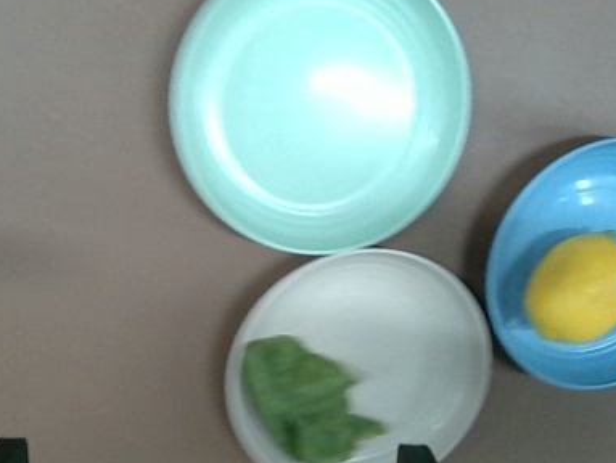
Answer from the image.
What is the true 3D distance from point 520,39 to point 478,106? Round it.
5 cm
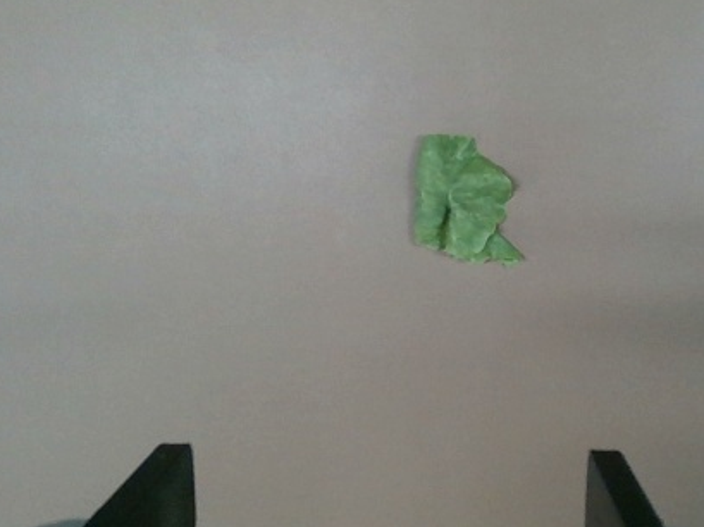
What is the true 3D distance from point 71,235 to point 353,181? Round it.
28 cm
